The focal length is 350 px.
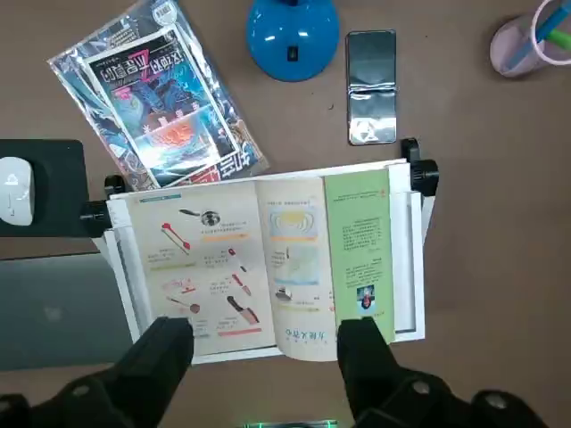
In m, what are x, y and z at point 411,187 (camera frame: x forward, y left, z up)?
(0.442, -0.158, 0.038)

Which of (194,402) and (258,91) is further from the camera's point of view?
(194,402)

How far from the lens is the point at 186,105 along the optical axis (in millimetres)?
524

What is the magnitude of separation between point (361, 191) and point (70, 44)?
48.9cm

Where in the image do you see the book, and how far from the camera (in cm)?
(268,259), 45.4 cm

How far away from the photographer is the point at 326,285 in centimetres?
43.5

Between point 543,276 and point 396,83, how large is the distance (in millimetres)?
431

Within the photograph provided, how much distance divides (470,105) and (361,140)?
18.1 centimetres

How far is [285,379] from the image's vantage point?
653 millimetres

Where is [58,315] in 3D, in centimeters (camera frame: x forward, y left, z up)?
(61.0, 41.0, -17.5)

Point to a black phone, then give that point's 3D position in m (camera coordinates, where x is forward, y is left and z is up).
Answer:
(372,85), at (0.530, -0.130, 0.204)

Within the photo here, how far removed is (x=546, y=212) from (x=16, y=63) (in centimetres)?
88.6

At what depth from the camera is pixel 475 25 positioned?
51.6 cm

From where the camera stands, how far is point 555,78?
53.4cm

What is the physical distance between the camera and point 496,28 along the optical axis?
1.700 feet

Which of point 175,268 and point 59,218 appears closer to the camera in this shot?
point 175,268

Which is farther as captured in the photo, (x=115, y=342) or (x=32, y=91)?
(x=115, y=342)

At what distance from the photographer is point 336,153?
559mm

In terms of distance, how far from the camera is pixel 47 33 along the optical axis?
1.689 feet
